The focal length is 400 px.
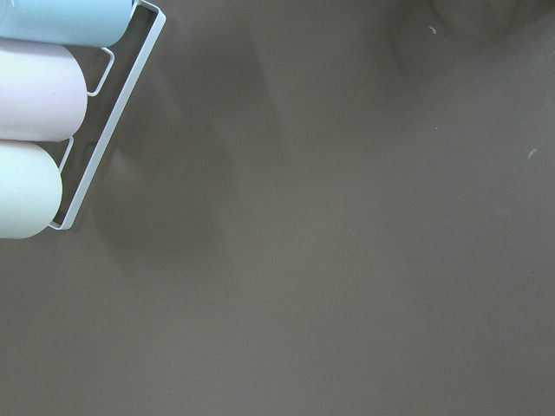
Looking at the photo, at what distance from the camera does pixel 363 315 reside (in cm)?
35.2

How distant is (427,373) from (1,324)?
0.402m

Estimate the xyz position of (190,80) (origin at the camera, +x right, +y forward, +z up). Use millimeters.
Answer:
(-79, 366, 118)

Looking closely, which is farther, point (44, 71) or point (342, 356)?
point (342, 356)

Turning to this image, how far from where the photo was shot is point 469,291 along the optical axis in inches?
13.46

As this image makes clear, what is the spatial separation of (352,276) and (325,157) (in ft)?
0.352

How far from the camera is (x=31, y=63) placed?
0.236 m

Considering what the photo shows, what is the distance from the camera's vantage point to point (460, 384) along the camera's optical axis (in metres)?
0.342

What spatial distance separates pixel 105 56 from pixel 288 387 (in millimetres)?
339

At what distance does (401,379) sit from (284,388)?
0.102 meters

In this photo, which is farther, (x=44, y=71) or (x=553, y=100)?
(x=553, y=100)

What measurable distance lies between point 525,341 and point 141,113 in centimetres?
38.9

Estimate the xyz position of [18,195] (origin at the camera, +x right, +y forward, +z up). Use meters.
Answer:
(-0.155, 0.240, 0.009)

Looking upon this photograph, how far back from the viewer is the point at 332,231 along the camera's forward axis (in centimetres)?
35.4

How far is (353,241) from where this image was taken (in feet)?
1.157

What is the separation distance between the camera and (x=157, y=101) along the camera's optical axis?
0.370 meters

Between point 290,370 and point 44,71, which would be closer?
point 44,71

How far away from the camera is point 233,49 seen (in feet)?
1.180

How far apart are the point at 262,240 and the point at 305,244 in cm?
3.9

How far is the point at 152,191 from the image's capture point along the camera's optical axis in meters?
0.373

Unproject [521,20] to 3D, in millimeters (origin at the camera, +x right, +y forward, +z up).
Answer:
(203, 334, 158)
